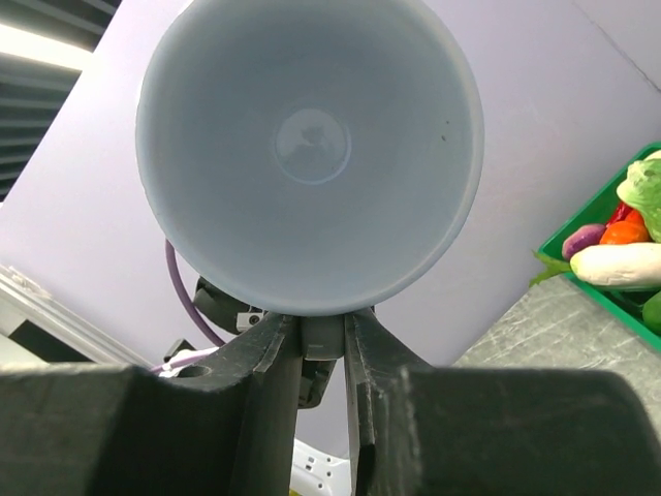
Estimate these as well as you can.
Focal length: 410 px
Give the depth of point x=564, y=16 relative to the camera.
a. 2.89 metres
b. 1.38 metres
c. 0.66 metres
c
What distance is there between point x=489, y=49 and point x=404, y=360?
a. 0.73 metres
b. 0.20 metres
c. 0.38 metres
a
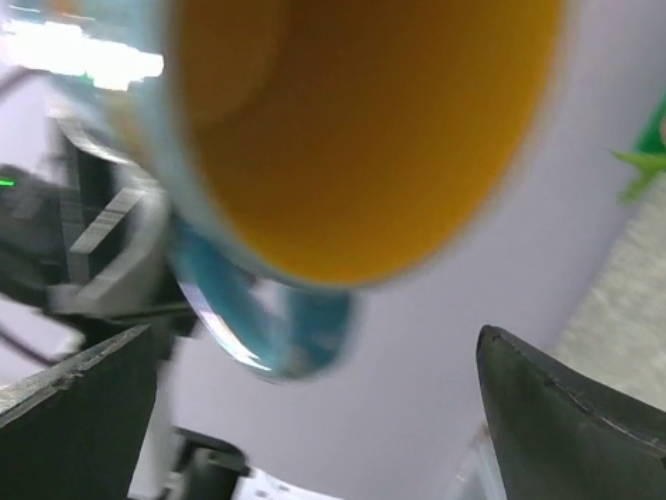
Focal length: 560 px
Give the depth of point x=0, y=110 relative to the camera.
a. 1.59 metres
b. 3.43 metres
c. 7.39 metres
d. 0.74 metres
d
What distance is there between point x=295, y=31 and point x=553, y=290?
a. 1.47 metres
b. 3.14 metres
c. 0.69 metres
c
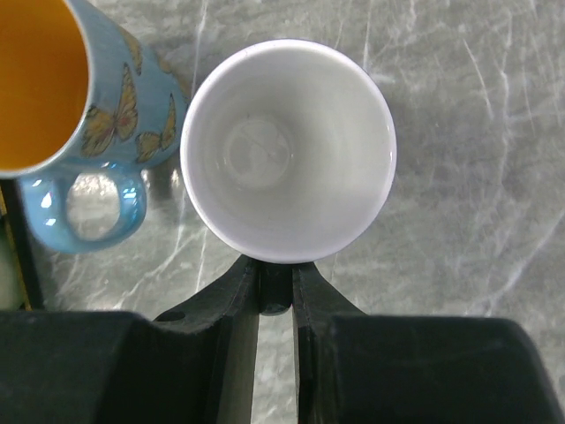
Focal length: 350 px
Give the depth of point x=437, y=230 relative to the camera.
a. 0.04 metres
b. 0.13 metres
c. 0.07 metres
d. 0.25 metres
d
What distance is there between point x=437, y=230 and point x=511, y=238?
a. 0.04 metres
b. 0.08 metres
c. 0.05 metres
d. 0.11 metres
c
